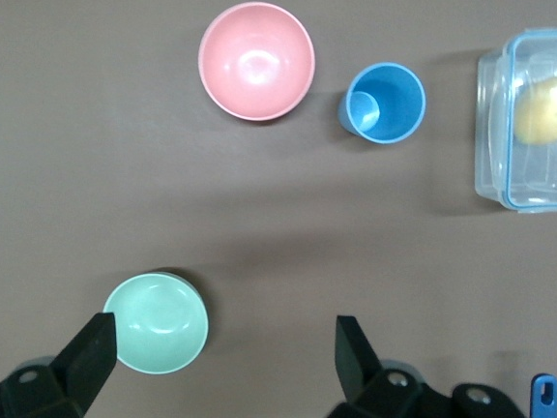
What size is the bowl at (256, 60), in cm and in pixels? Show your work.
Real span ~ 13.8 cm
Edges: (256, 2), (256, 120)
Span in pixels = 120 - 2 = 118 px
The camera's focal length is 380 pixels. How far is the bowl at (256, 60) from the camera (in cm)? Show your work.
Distance from the camera = focal length * real span / span in pixels = 380 * 13.8 / 118 = 44.4 cm
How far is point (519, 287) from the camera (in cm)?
52.4
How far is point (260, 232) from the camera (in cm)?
51.7
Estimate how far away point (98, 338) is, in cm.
13.2
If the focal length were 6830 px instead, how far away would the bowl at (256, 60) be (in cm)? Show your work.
Distance from the camera = focal length * real span / span in pixels = 6830 * 13.8 / 118 = 798.8 cm
